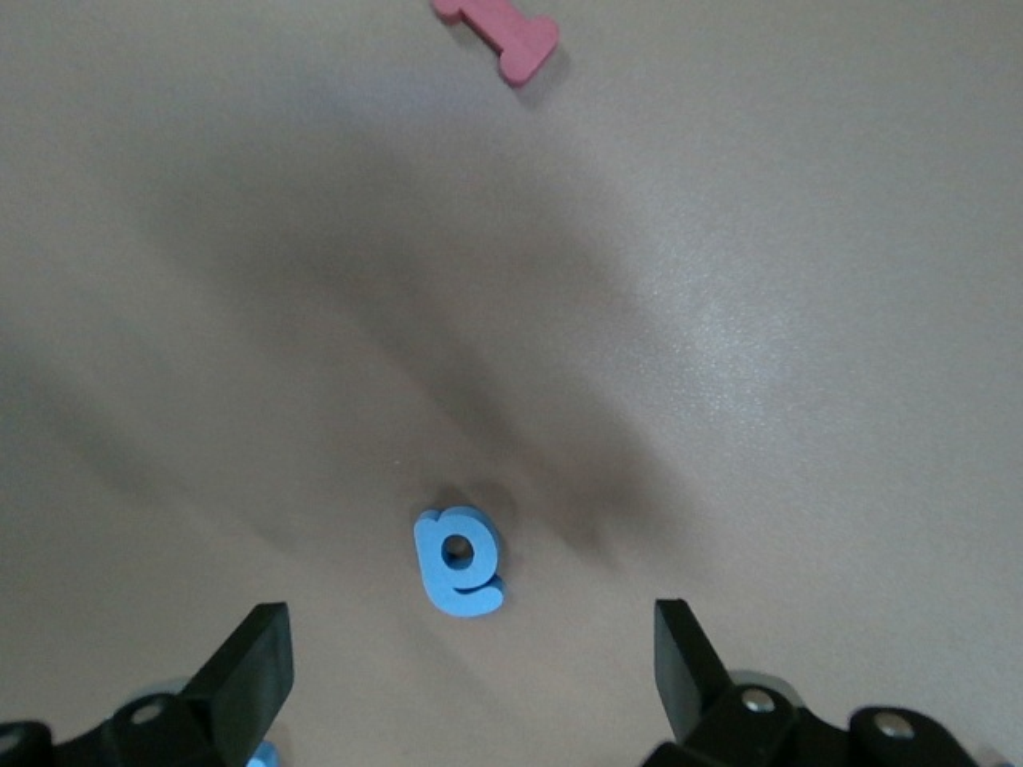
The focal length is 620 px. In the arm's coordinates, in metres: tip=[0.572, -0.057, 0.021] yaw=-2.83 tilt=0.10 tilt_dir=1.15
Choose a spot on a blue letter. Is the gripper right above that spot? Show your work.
Blue letter: pixel (464, 587)
Where the gripper would land: (481, 577)
Error right in the picture: about -0.005 m
Error up in the picture: about -0.004 m
Picture right, in the arm's axes = (cos(yaw), sin(yaw)) = (cos(-2.83), sin(-2.83)) = (-0.952, -0.307)
Picture up, in the arm's axes = (-sin(yaw), cos(yaw)) = (0.307, -0.952)
Move = error right * picture right + error up * picture up = -0.005 * (-0.952, -0.307) + (-0.004) * (0.307, -0.952) = (0.004, 0.005) m
Target = tip + move = (0.572, -0.057) + (0.004, 0.005) = (0.576, -0.052) m
Distance to move = sqrt(0.004^2 + 0.005^2) = 0.006 m
Lined up (within 0.02 m)? 0.006 < 0.02, so yes
